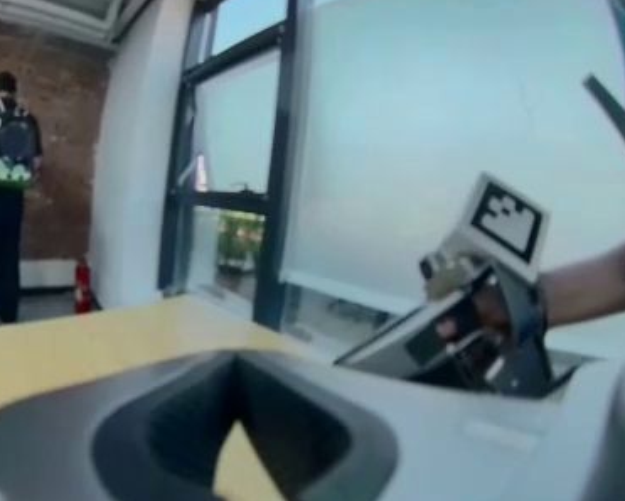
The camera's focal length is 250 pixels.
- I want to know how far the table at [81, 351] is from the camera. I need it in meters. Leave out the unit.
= 0.336
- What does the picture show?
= A close-up view over a gripper and a pale yellow surface, with a hand holding a dark device with a black-and-white marker near large windows.
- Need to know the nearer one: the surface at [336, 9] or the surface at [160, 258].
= surface at [336, 9]
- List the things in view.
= Gripper, yellow surface, hand, device with marker, windows, person, red fire extinguisher, brick wall
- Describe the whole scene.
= An indoor room has large dark-framed windows, a white wall and a brick wall at the back. On the right, a hand holds a dark device with a square black-and-white marker, while a person with a backpack stands at the far left near a red fire extinguisher. A gray and white gripper part fills the bottom of the view, in front of a pale yellow surface.
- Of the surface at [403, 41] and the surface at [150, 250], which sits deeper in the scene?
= surface at [150, 250]
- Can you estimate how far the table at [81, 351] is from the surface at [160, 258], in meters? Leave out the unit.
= 1.339
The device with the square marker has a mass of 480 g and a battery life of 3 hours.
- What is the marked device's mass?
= The device with the square marker has a mass of 480 g.
